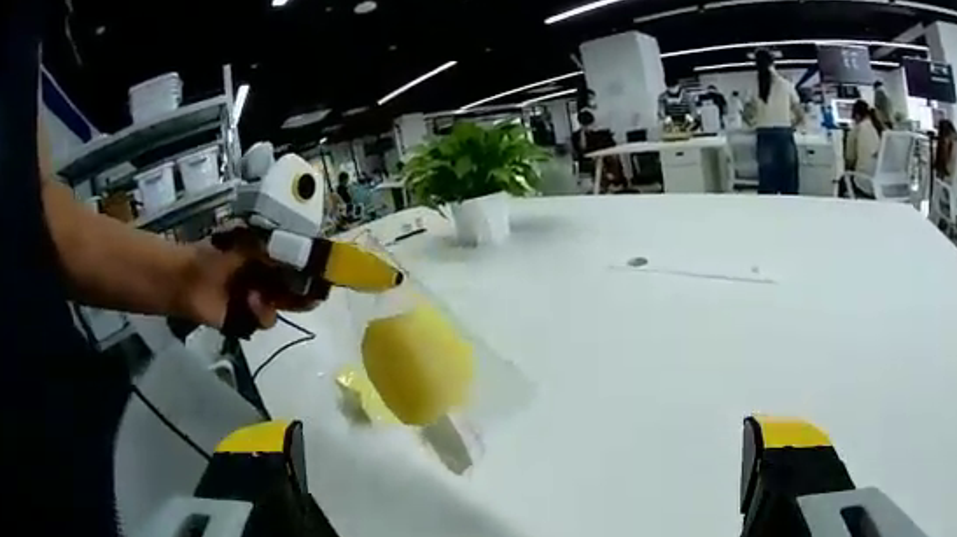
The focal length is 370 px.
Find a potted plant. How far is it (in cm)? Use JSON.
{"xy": [469, 170], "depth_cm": 85.9}
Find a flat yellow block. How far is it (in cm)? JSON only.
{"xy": [357, 396], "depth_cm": 35.2}
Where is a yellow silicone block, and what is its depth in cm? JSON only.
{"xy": [417, 362], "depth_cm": 19.6}
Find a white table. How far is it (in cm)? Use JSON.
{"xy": [749, 322], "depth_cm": 38.1}
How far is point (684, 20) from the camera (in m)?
4.321
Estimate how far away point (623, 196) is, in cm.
120.4
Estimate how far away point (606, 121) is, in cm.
521.3
